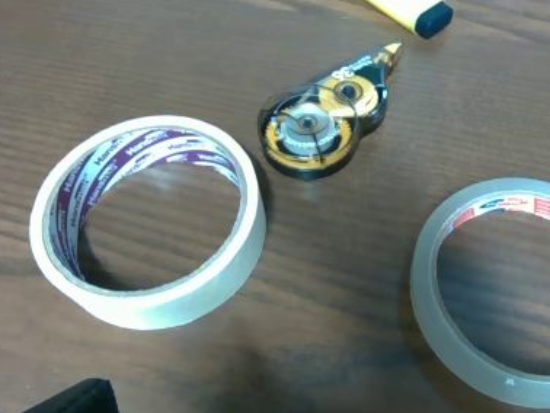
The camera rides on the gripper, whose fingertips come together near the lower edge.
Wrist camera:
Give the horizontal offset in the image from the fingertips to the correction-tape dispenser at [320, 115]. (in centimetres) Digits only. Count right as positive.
-0.4
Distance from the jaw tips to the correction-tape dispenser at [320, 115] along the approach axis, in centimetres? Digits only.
15.4
